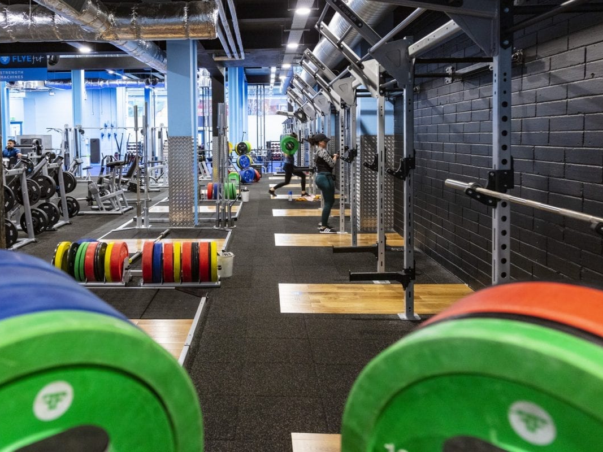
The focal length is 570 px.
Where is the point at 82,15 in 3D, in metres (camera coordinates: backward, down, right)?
(-6.47, -2.37, -2.46)

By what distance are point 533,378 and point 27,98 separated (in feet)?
100

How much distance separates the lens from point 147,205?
847 cm

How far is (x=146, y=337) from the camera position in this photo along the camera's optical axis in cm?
93

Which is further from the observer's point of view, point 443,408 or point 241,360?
point 241,360

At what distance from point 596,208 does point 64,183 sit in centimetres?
885

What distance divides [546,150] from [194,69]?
651 centimetres

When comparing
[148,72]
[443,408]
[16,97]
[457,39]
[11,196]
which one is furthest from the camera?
[16,97]

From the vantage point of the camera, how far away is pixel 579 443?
75 centimetres

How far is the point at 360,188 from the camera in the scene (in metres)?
8.13

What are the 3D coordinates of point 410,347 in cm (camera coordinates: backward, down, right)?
(-87, 18, 17)

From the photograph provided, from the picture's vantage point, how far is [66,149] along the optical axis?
580 inches

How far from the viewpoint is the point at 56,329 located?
2.65 feet

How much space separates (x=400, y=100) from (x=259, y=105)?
19.5 meters

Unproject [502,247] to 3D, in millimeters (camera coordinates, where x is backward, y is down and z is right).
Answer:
(-2643, 98, 927)

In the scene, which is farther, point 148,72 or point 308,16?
point 148,72

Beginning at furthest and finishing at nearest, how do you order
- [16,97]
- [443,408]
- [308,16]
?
[16,97] → [308,16] → [443,408]

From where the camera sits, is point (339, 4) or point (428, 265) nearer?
point (339, 4)

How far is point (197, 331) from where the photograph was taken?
4005mm

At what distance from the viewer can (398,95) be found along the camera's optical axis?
24.8ft

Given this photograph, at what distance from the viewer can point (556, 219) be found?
11.6ft

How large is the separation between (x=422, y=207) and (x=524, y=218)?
9.25 ft

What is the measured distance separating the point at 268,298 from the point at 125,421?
402 centimetres
